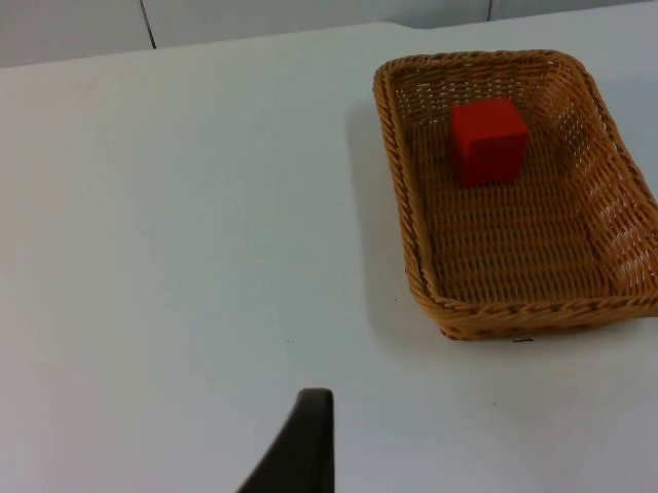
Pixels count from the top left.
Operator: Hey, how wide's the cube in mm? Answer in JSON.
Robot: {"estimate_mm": 64}
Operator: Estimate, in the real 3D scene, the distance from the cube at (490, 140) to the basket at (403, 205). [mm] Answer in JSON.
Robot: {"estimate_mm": 100}
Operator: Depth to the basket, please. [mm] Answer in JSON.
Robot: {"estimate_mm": 452}
